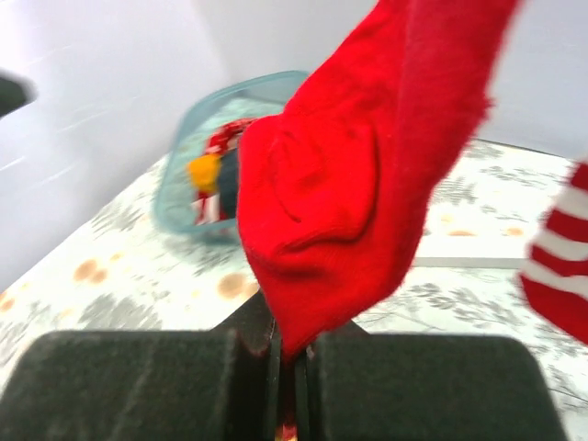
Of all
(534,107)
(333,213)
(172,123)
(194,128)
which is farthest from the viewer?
(172,123)

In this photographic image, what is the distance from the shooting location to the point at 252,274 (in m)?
0.47

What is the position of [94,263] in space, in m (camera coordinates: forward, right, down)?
(0.587, -0.328, 0.063)

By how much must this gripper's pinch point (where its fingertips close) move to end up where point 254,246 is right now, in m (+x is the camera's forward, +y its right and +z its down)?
(-0.061, -0.008, -0.014)

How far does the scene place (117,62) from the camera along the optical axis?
66.3 centimetres

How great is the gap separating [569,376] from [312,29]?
1.896ft

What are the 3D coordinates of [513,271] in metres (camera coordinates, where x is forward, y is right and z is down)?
(0.375, 0.229, 0.049)

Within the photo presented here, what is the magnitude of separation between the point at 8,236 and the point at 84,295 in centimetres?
21.6

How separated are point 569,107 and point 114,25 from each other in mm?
720

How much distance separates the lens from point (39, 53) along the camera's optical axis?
1.888 ft

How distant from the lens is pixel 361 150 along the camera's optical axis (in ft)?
0.28

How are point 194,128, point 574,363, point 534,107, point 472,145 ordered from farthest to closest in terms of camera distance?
point 194,128 > point 472,145 > point 534,107 > point 574,363

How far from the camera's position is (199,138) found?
0.66 metres

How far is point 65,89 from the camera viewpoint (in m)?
0.62

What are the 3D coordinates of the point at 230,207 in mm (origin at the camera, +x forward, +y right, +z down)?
(474, -84, -23)

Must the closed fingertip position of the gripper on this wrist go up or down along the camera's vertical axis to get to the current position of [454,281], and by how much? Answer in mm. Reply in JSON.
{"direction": "down", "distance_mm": 42}

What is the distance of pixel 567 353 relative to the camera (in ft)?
1.03

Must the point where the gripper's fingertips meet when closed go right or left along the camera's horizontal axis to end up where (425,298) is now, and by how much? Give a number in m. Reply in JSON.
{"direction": "right", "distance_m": 0.142}

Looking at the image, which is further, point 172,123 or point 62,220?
point 172,123

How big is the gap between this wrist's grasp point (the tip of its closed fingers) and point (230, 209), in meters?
0.34

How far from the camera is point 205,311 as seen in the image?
1.498 ft

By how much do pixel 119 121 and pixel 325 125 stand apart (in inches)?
28.47

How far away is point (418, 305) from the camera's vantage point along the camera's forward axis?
0.38 m

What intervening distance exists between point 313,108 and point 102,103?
0.71m

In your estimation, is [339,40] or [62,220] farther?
[62,220]

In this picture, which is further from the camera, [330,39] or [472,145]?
[330,39]

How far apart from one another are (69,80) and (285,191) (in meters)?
0.70
